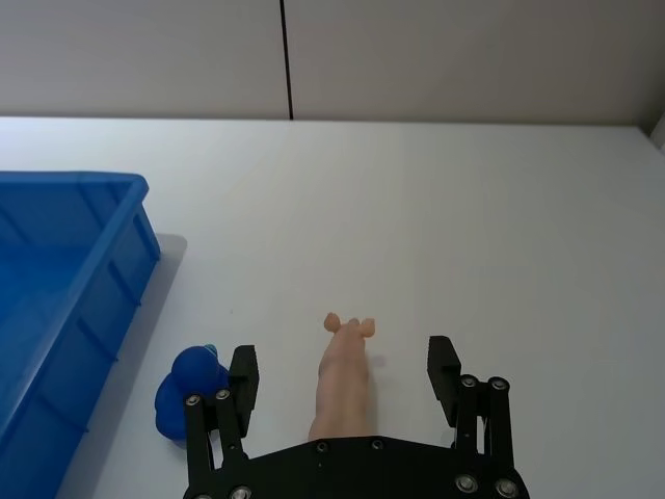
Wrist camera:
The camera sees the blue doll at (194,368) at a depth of two hundred twenty-seven millimetres.
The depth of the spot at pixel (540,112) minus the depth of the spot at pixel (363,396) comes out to two hundred sixty-four millimetres.
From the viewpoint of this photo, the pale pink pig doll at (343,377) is two hundred thirty millimetres away.
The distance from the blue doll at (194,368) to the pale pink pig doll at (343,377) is eighty-three millimetres.
